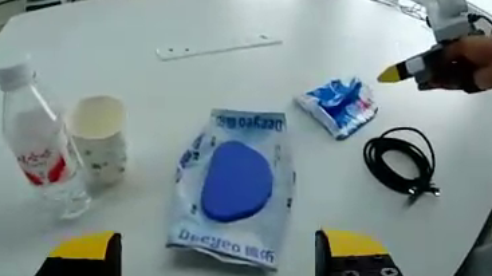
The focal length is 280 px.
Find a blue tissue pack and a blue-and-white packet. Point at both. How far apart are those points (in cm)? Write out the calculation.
Blue tissue pack: at (342, 106), depth ≈ 41.7 cm
Blue-and-white packet: at (251, 240), depth ≈ 24.4 cm
Offset across the image ≈ 20.8 cm
Depth offset = 41.7 - 24.4 = 17.3 cm
Distance = sqrt(offset across the image^2 + depth offset^2) = sqrt(20.8^2 + 17.3^2) = 27.1 cm
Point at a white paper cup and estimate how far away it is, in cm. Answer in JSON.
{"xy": [98, 118], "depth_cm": 27.7}
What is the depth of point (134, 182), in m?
0.30
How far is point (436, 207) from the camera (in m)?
0.27
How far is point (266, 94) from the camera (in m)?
0.46
